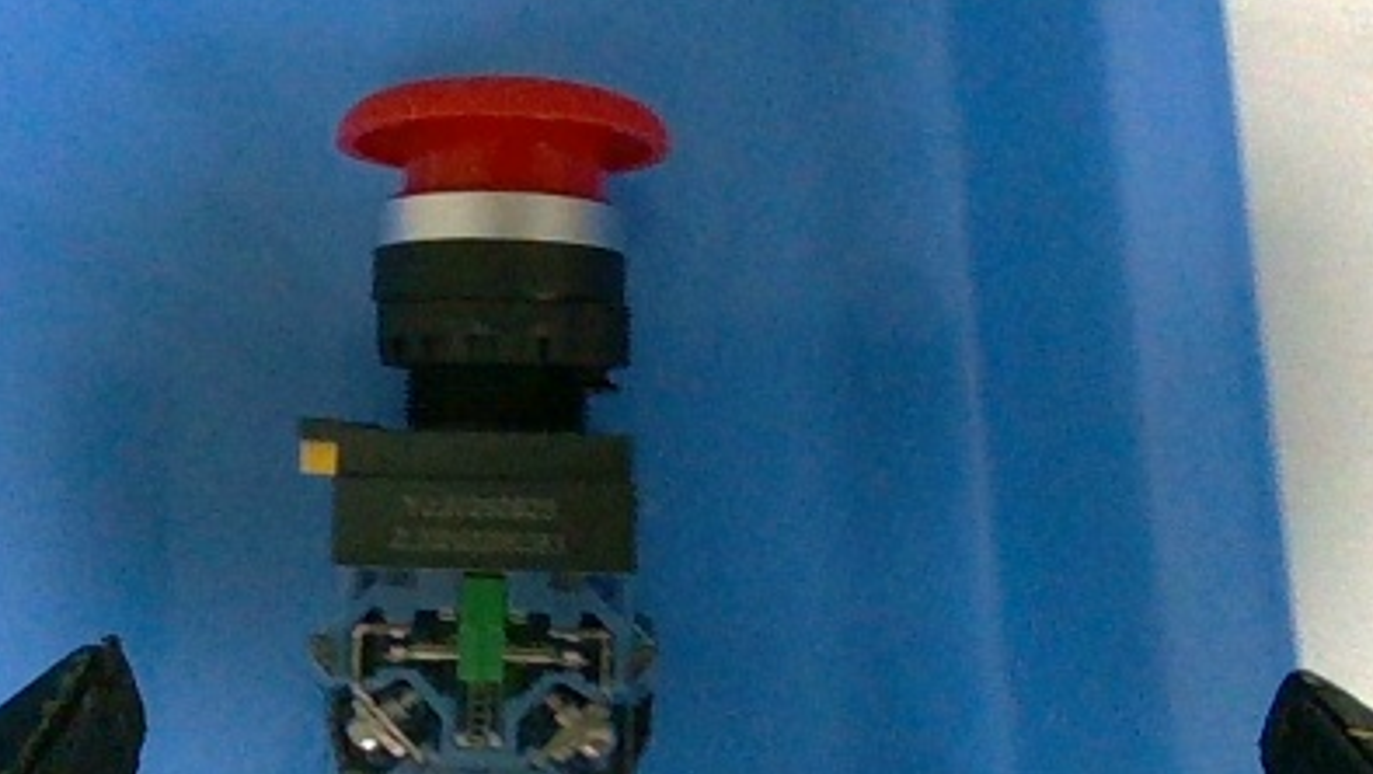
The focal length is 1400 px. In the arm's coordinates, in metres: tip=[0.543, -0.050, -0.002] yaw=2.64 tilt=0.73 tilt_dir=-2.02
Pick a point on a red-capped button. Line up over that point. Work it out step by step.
Red-capped button: at (489, 468)
Where the gripper would land: (648, 657)
Error right in the image: about -0.017 m
Error up in the image: about 0.019 m
Image right, in the arm's axes = (cos(yaw), sin(yaw)) = (cos(2.64), sin(2.64)) = (-0.877, 0.481)
Image up, in the arm's axes = (-sin(yaw), cos(yaw)) = (-0.481, -0.877)
Move = error right * image right + error up * image up = -0.017 * (-0.877, 0.481) + 0.019 * (-0.481, -0.877) = (0.006, -0.025) m
Target = tip + move = (0.543, -0.050) + (0.006, -0.025) = (0.549, -0.075) m
Distance to move = sqrt(0.006^2 + (-0.025)^2) = 0.026 m
Lined up to begin with (within 0.02 m)? 0.026 >= 0.02, so no
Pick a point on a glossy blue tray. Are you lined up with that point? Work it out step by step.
Glossy blue tray: at (973, 33)
Where the gripper would land: (648, 657)
Error right in the image: about 0.041 m
Error up in the image: about 0.079 m
Image right, in the arm's axes = (cos(yaw), sin(yaw)) = (cos(2.64), sin(2.64)) = (-0.877, 0.481)
Image up, in the arm's axes = (-sin(yaw), cos(yaw)) = (-0.481, -0.877)
Move = error right * image right + error up * image up = 0.041 * (-0.877, 0.481) + 0.079 * (-0.481, -0.877) = (-0.074, -0.050) m
Target = tip + move = (0.543, -0.050) + (-0.074, -0.050) = (0.469, -0.100) m
Distance to move = sqrt((-0.074)^2 + (-0.050)^2) = 0.089 m
Lined up (within 0.02 m)? 0.089 >= 0.02, so no
